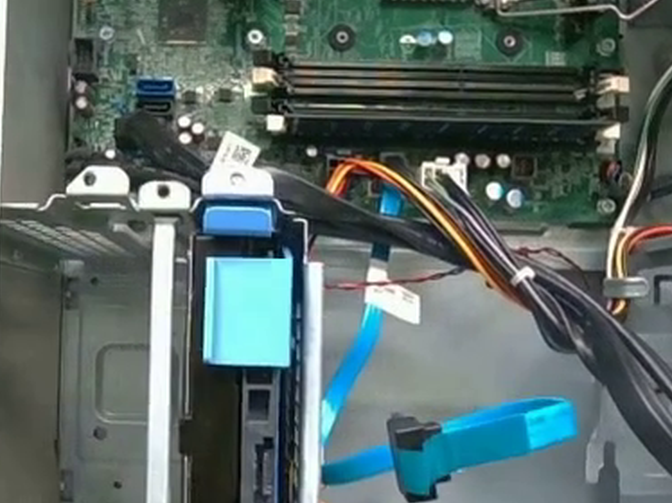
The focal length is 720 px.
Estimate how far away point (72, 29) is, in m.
0.32
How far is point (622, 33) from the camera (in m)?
0.32
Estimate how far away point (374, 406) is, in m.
0.33
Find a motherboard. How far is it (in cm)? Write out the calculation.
Pixel: (288, 4)
Opposite edges: (74, 42), (617, 42)
Size in pixels = 617 − 74 = 543 px
True size ≈ 23.9 cm
Distance = focal length × true size / size in pixels = 720 × 23.9 / 543 = 31.7 cm
